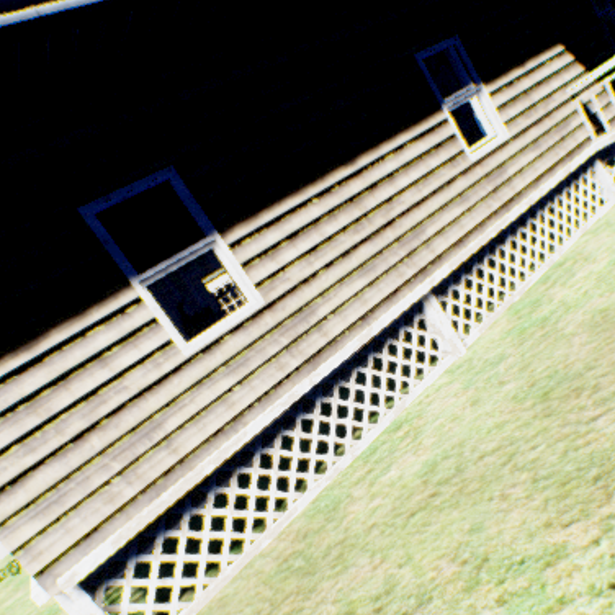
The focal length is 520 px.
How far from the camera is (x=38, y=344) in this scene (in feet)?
14.8

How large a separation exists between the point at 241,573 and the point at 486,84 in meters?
7.52

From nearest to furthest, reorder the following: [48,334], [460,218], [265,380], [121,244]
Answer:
[48,334] < [265,380] < [460,218] < [121,244]

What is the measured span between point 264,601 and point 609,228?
7.40 meters

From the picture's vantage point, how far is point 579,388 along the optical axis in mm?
4138

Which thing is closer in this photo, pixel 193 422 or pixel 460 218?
pixel 193 422

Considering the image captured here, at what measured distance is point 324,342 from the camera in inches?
228

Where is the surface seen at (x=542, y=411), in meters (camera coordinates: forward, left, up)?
(4.16, -1.95, -0.87)

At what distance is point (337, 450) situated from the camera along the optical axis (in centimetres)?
625

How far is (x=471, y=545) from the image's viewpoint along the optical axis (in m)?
3.11

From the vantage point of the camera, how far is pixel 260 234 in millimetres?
5778

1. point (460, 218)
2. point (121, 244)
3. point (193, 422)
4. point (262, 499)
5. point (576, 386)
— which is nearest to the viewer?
point (576, 386)

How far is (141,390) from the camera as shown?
478 cm

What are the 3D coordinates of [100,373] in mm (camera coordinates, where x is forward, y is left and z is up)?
(4662, 1806, -612)

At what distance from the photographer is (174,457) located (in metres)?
4.74

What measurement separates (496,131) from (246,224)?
15.1ft

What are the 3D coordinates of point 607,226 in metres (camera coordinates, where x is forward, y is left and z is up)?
(8.24, -4.70, 1.21)

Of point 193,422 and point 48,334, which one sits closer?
point 48,334

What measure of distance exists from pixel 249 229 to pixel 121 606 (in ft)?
12.5

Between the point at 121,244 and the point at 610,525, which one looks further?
the point at 121,244

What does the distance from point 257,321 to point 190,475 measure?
170 centimetres

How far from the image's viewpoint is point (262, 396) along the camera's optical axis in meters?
5.30

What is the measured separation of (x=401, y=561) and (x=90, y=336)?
10.6 feet
